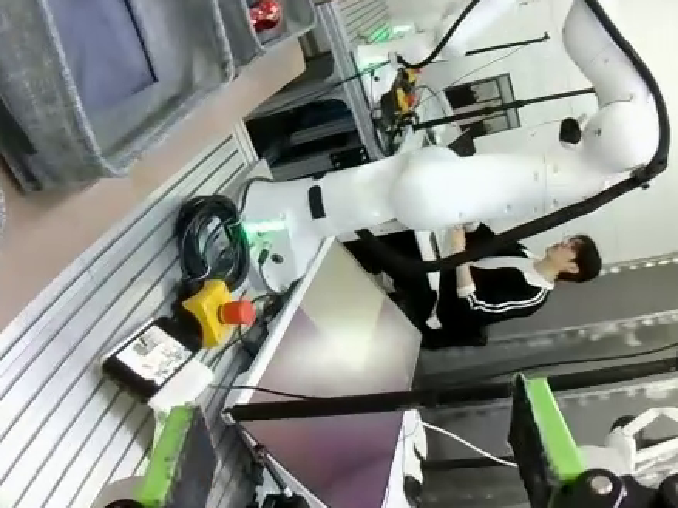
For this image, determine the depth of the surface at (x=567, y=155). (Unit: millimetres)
About 808 mm from the camera.

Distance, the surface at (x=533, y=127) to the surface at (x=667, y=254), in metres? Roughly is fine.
It comes to 1.38 m.

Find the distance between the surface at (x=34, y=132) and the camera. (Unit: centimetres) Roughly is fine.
36 cm or so.

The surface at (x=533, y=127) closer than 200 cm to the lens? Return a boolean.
false

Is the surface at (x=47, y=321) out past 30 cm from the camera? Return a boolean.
true

